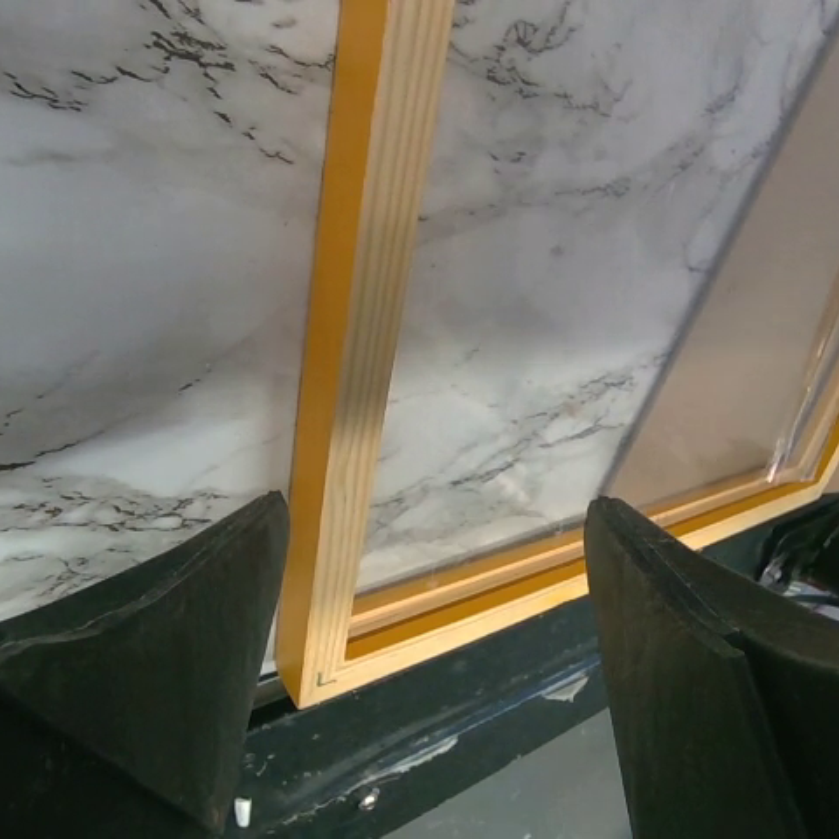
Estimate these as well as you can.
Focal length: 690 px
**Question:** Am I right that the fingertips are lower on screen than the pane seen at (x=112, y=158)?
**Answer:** Yes.

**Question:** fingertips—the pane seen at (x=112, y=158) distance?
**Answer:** I estimate 0.095 m.

